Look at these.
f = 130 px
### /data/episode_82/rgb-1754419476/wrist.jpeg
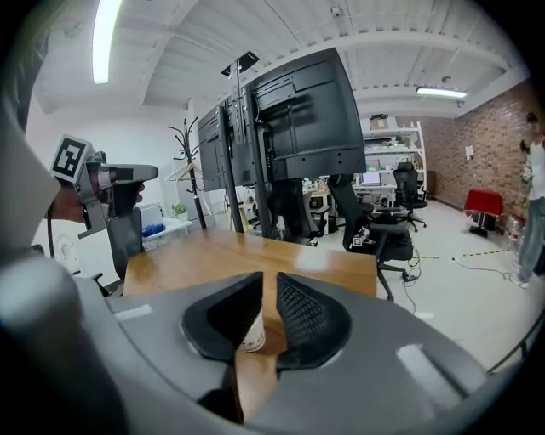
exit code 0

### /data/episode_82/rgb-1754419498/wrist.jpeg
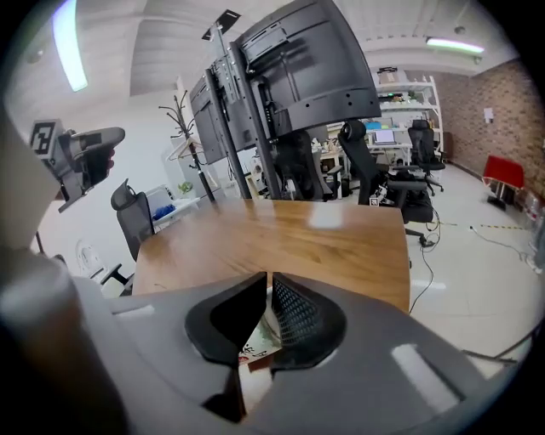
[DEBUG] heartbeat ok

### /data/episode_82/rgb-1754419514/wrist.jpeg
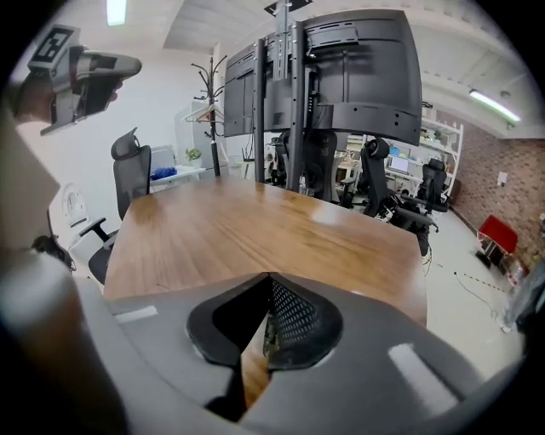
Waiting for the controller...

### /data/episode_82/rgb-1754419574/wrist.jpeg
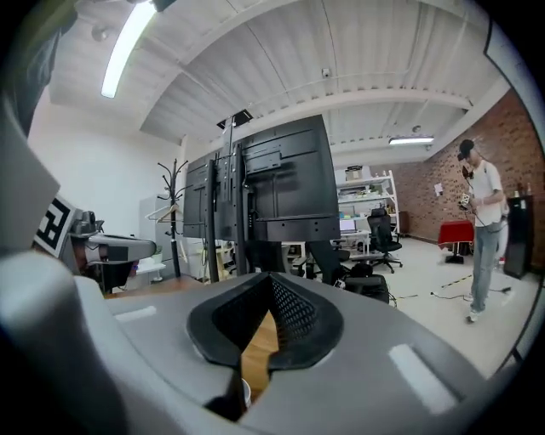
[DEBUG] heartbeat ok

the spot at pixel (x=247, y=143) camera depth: 71 centimetres
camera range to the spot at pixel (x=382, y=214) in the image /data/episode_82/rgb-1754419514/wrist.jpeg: 74 centimetres
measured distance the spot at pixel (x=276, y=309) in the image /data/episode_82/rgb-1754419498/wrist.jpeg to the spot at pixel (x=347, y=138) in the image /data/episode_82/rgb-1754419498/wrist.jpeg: 101 centimetres
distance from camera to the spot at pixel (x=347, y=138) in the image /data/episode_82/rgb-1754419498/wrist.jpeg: 72 centimetres
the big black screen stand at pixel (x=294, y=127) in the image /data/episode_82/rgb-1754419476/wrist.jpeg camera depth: 50 centimetres
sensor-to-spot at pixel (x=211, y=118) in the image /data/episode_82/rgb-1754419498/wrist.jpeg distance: 67 centimetres
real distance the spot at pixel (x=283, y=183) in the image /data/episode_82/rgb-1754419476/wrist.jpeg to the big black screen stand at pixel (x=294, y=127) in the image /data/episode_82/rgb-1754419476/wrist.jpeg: 57 centimetres
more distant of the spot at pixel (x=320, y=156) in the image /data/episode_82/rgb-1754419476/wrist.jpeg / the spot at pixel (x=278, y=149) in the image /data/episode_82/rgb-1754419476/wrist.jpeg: the spot at pixel (x=278, y=149) in the image /data/episode_82/rgb-1754419476/wrist.jpeg
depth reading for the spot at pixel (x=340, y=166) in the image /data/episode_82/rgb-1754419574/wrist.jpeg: 273 centimetres
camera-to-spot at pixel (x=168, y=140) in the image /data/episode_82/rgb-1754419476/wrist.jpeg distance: 150 centimetres
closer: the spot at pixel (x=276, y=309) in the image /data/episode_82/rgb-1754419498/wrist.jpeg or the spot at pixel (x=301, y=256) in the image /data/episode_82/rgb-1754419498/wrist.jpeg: the spot at pixel (x=276, y=309) in the image /data/episode_82/rgb-1754419498/wrist.jpeg
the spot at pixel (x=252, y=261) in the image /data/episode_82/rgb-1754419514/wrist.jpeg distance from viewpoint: 19 centimetres
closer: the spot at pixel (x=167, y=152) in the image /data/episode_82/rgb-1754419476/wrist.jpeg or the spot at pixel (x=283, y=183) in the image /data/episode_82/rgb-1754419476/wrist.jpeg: the spot at pixel (x=283, y=183) in the image /data/episode_82/rgb-1754419476/wrist.jpeg
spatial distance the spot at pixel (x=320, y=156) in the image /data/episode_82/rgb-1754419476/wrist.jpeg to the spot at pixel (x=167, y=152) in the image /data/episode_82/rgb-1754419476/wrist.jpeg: 220 centimetres
